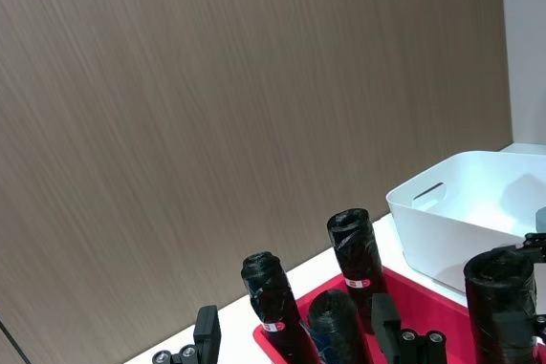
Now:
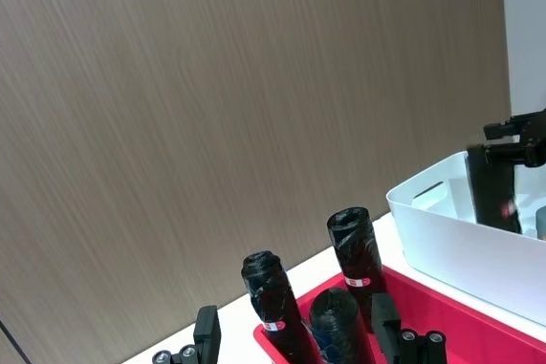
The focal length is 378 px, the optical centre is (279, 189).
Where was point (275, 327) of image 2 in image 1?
[275, 327]
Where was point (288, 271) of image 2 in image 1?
[288, 272]
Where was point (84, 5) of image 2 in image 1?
[84, 6]
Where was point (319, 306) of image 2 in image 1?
[318, 307]
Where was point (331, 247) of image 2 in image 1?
[331, 248]
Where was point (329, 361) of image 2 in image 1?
[327, 362]
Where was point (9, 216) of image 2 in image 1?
[9, 217]
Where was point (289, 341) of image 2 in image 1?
[288, 342]
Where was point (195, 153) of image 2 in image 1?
[195, 154]
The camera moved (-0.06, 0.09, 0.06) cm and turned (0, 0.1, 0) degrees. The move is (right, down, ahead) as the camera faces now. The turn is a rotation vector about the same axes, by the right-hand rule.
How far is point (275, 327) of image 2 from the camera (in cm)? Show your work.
In image 1: (275, 327)
Lens distortion: small
With the camera's turn undone = (275, 327) rotated by (0, -0.1, 0) degrees = (274, 327)
Disparity in x = 274 − 275 = -1 px, too small to triangulate
Estimated depth ≈ 38.3 cm
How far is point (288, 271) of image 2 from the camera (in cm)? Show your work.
In image 1: (288, 272)
Lens distortion: small
With the camera's turn undone = (288, 272) rotated by (0, -0.1, 0) degrees = (287, 272)
Disparity in x = 287 − 288 = -1 px, too small to triangulate
Estimated depth ≈ 65.1 cm
